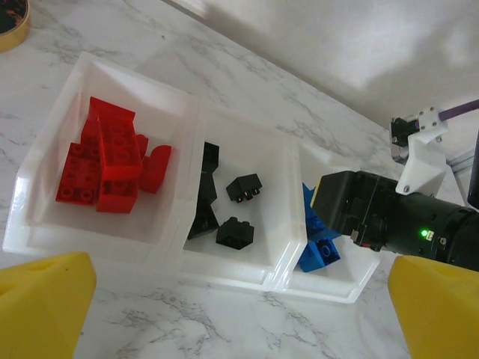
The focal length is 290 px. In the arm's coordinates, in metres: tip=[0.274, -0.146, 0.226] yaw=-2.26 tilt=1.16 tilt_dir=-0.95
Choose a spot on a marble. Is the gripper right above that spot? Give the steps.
Marble: pixel (142, 318)
Where the gripper would land: (117, 326)
Error right in the picture ≈ 0.021 m
Error up in the picture ≈ 0.008 m
Picture right, in the arm's axes = (cos(yaw), sin(yaw)) = (cos(-2.26), sin(-2.26)) = (-0.636, -0.772)
Picture up, in the arm's axes = (-sin(yaw), cos(yaw)) = (0.772, -0.636)
Move = error right · picture right + error up · picture up = 0.021 · (-0.636, -0.772) + 0.008 · (0.772, -0.636) = (-0.007, -0.021) m
Goal = tip + move = (0.274, -0.146) + (-0.007, -0.021) = (0.267, -0.167) m
Length of the move = √((-0.007)² + (-0.021)²) = 0.022 m
Lined up (within 0.02 m)? 0.022 ≥ 0.02, so no
